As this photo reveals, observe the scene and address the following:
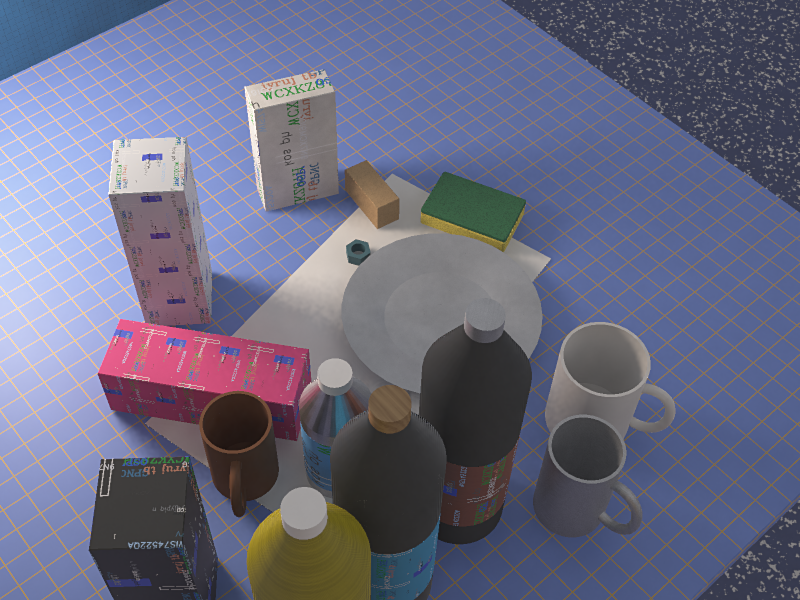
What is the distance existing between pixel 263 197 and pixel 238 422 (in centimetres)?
31.4

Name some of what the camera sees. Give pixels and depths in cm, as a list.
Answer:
- bottle [475,417]: 82.9 cm
- plate [431,300]: 118.1 cm

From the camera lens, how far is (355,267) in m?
1.211

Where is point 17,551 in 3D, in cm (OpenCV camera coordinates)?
(-35.7, 23.5, 100.2)

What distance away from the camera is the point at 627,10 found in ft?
9.617

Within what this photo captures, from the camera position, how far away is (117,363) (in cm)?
104.5

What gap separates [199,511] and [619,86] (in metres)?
0.823

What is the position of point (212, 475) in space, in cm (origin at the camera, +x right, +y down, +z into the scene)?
(-17.9, 16.7, 102.4)

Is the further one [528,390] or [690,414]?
[690,414]

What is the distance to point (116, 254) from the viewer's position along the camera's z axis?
121.7cm

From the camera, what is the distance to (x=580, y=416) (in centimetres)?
97.4

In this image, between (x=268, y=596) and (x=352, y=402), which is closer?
(x=268, y=596)

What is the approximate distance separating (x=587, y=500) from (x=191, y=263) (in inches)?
17.73

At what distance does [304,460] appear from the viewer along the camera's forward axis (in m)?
1.030

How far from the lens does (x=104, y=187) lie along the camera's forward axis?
1.277 metres

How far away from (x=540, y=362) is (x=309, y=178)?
34.2cm

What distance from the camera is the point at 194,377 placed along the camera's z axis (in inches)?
40.84

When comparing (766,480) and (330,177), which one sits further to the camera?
(330,177)
